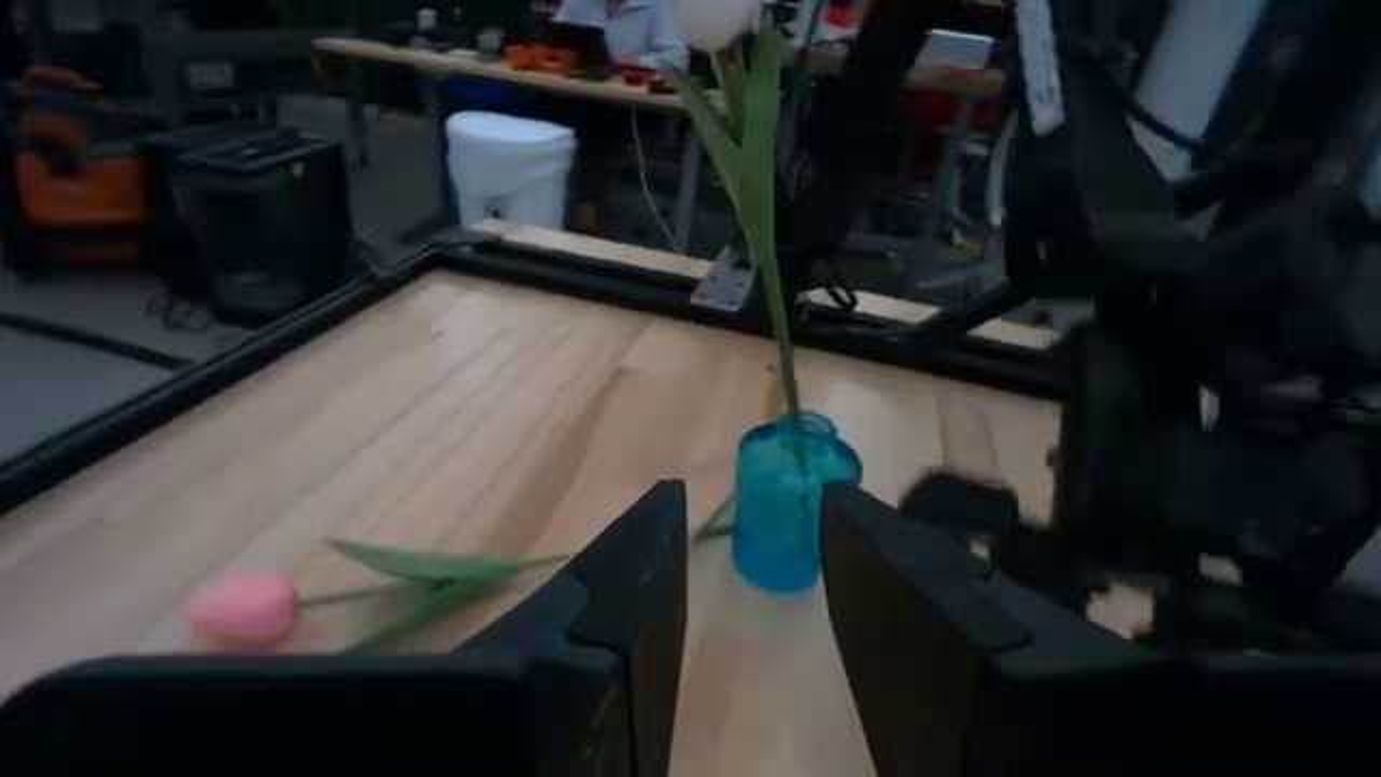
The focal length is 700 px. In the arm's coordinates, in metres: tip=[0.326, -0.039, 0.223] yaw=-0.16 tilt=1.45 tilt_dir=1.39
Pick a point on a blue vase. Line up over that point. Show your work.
Blue vase: at (782, 501)
Spot straight below the gripper: below the image
Gap right in the image ≈ 0.058 m
Gap up in the image ≈ 0.215 m
Image right, in the arm's axes = (cos(yaw), sin(yaw)) = (cos(-0.16), sin(-0.16)) = (0.987, -0.159)
Image up, in the arm's axes = (-sin(yaw), cos(yaw)) = (0.159, 0.987)
Move = gap right × image right + gap up × image up = 0.058 × (0.987, -0.159) + 0.215 × (0.159, 0.987) = (0.091, 0.203) m
Goal = tip + move = (0.326, -0.039) + (0.091, 0.203) = (0.417, 0.164) m
Distance to move = √(0.091² + 0.203²) = 0.222 m
Lined up already (within 0.02 m)? 0.222 ≥ 0.02, so no
